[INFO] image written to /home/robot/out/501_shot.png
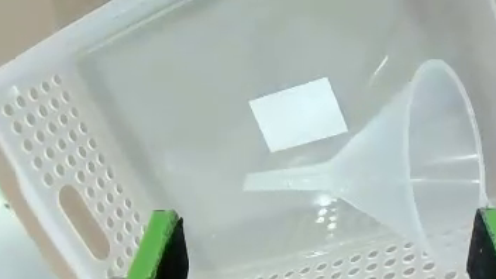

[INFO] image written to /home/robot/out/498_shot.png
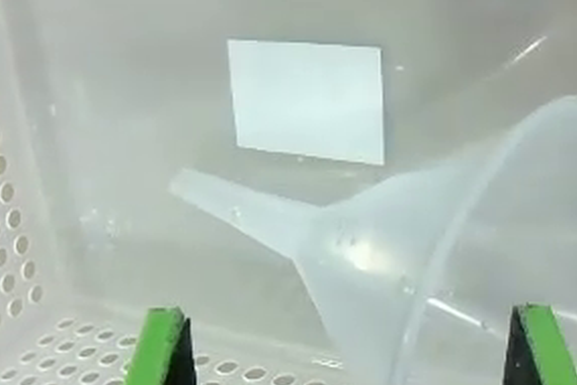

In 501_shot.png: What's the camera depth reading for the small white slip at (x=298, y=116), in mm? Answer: Depth: 300 millimeters.
